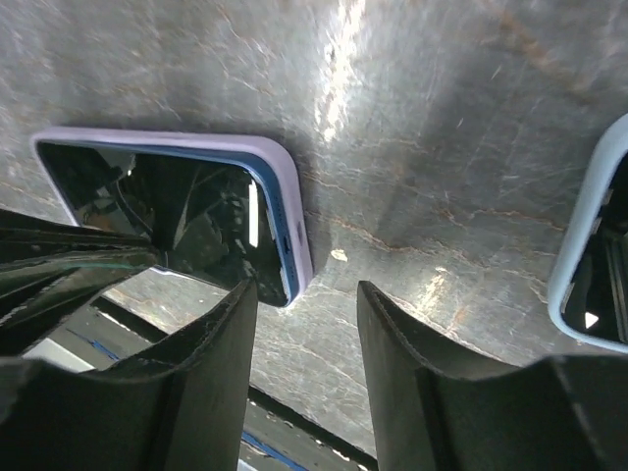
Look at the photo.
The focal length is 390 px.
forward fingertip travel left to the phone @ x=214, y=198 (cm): 2.7
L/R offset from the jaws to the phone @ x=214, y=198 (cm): left 3.6
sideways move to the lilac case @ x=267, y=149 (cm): left 1.4
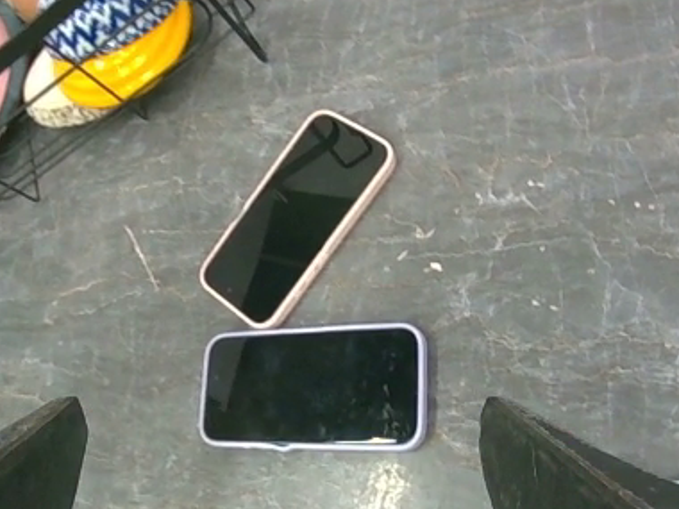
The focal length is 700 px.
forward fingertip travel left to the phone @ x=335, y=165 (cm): 30.3
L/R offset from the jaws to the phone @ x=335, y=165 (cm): right 3.5
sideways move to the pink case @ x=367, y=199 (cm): right 5.4
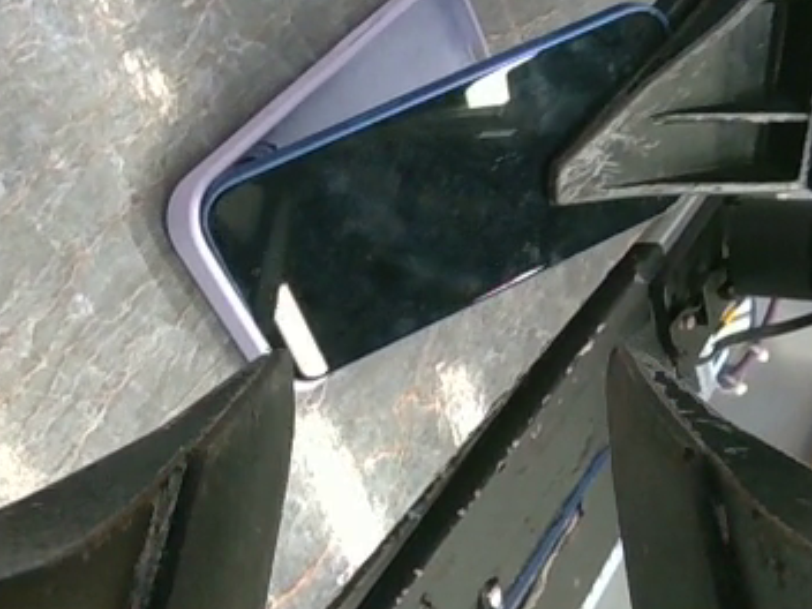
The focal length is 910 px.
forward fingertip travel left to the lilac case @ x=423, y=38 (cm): 19.1
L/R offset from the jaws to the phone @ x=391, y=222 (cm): left 1.7
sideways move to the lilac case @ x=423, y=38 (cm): left 1.1
